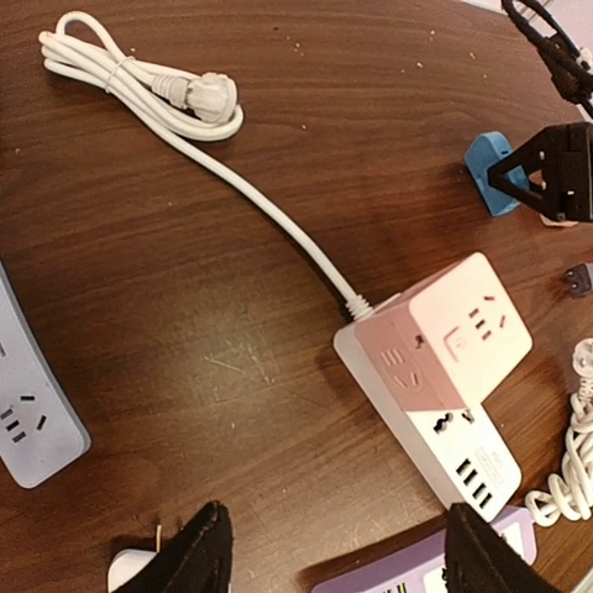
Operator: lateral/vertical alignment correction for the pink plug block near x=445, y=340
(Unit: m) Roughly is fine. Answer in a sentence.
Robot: Aligning the claw with the pink plug block near x=445, y=340 in the tool frame takes 0.05 m to the right and 0.00 m up.
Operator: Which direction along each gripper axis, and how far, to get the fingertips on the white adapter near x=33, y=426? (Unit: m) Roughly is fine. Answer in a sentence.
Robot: In the end effector's own frame, reaching the white adapter near x=33, y=426 takes a move of 0.14 m to the left, 0.03 m down and 0.05 m forward.
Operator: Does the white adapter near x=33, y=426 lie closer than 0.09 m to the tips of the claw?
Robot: No
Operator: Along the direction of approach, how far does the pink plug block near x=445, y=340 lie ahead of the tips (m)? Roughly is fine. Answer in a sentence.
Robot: Looking down the gripper's axis, the fingertips are behind the pink plug block near x=445, y=340 by 0.10 m.
